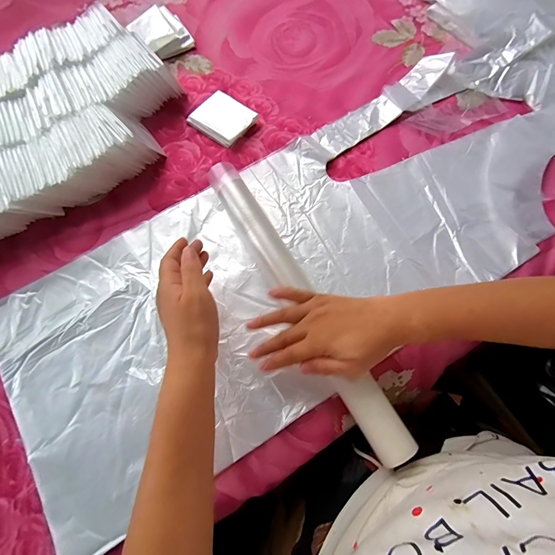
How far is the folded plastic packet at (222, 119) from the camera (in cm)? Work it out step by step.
Edges: (201, 104), (245, 133)
Real span ≈ 7.9 cm
Apparent span = √((245 − 201)² + (133 − 104)²) = 53 px
Focal length ≈ 320 px
Distance from the camera = focal length × real span / apparent span = 320 × 7.9 / 53 = 47.7 cm
